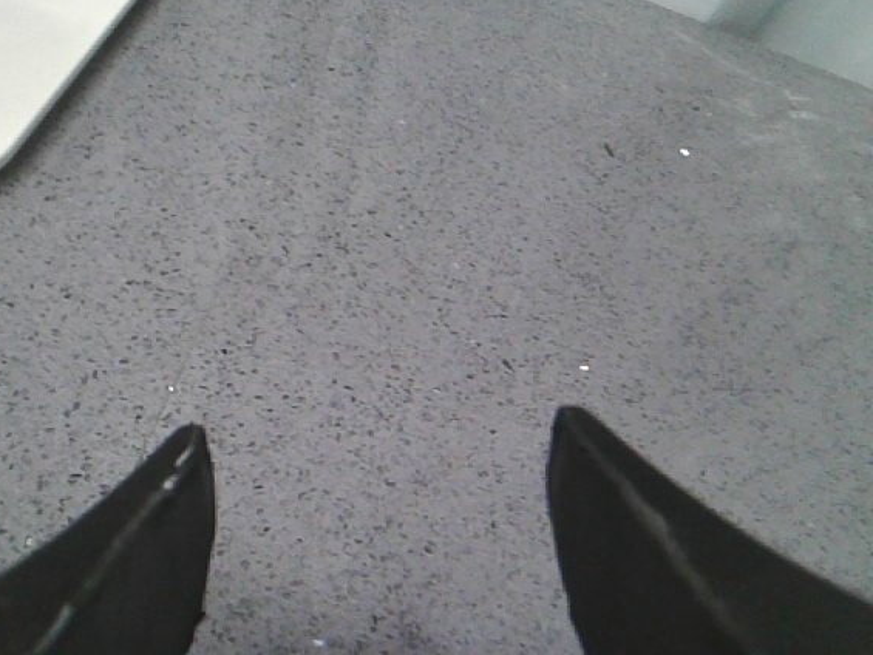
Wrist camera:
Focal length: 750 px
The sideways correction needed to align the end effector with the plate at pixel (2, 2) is 17.9 cm to the left.
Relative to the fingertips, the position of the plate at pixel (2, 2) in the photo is higher.
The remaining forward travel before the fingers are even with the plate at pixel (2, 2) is 29.1 cm.
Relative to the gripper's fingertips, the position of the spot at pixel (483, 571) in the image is lower.
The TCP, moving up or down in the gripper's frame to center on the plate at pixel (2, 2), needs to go 6.1 cm up.
